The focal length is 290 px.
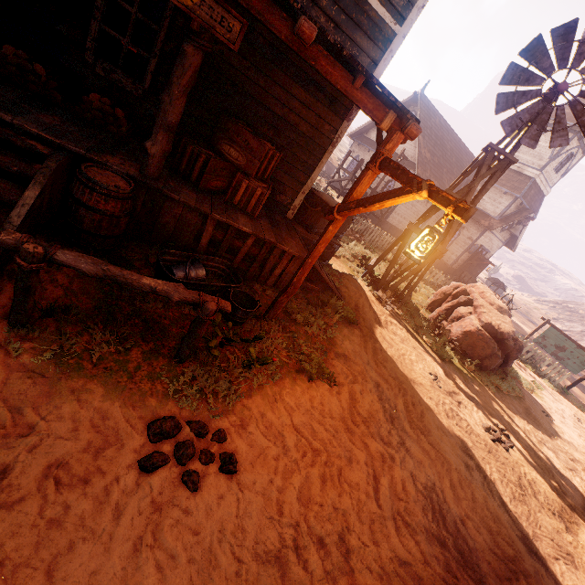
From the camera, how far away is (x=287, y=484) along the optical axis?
9.82ft

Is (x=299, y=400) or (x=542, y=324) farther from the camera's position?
(x=542, y=324)

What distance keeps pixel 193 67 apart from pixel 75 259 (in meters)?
2.84

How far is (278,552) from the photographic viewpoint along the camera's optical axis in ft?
8.22

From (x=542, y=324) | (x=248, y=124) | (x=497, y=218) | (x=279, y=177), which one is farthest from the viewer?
(x=497, y=218)

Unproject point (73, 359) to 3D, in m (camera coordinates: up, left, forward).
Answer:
(-0.64, 2.08, 2.78)

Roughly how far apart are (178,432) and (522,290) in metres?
96.2

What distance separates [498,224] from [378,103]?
961 inches

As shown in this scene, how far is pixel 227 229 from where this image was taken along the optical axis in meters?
5.00

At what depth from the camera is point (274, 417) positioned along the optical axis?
3.57 metres

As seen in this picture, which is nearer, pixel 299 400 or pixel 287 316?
pixel 299 400

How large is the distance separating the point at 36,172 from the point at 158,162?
4.66ft

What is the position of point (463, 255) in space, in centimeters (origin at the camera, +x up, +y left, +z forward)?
(319, -1479, 2523)

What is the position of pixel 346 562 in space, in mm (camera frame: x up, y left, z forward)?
(-2547, -513, 2758)

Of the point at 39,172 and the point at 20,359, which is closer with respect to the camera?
the point at 20,359

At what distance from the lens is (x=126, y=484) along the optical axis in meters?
2.28

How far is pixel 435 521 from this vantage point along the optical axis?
3719 millimetres

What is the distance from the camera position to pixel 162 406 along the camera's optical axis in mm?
2898

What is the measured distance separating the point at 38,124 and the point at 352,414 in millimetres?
5828

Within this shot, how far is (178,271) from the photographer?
4172 mm

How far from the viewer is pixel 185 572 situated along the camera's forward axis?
6.82ft

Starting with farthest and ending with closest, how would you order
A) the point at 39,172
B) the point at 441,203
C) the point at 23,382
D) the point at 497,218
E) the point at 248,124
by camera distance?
the point at 497,218 > the point at 248,124 > the point at 39,172 > the point at 441,203 > the point at 23,382

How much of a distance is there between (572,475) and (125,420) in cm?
1034
